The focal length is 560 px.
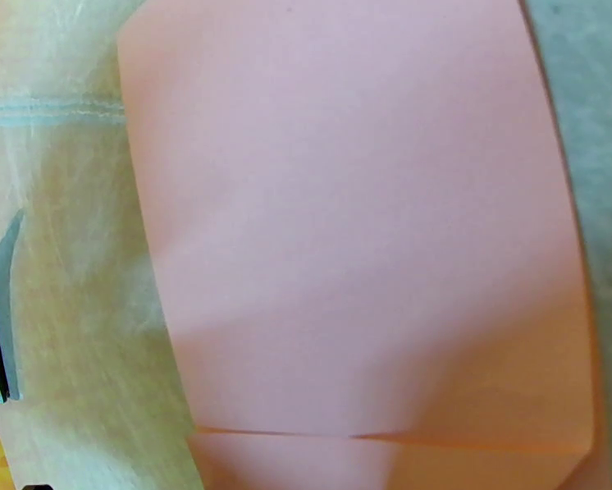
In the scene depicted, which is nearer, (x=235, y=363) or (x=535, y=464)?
(x=535, y=464)

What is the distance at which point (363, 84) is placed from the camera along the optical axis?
8.4 centimetres

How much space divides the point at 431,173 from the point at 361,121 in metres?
0.02

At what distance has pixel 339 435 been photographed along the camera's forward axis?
95mm

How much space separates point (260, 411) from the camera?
0.11m

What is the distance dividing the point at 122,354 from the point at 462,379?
0.430 feet

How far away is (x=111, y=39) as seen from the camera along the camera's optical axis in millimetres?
167

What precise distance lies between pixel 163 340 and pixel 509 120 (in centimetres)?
11.2

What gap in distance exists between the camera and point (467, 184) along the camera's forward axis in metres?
0.07

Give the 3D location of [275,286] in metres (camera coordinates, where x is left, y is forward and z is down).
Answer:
(0.006, 0.105, 0.008)

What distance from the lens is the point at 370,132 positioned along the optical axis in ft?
0.27

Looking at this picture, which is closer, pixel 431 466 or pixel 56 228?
pixel 431 466

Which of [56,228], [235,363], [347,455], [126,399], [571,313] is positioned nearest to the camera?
[571,313]

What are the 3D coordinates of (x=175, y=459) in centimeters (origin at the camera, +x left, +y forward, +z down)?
(4.1, 15.3, 6.3)

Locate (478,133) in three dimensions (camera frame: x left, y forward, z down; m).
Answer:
(-0.022, 0.069, -0.015)

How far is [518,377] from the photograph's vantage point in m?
0.07

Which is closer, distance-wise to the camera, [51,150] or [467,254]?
[467,254]

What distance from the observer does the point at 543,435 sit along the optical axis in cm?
6.5

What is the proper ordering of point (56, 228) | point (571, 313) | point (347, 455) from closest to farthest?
1. point (571, 313)
2. point (347, 455)
3. point (56, 228)

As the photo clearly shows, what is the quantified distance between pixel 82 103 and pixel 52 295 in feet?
0.33

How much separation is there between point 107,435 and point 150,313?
0.277ft

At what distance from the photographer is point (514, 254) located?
66 millimetres
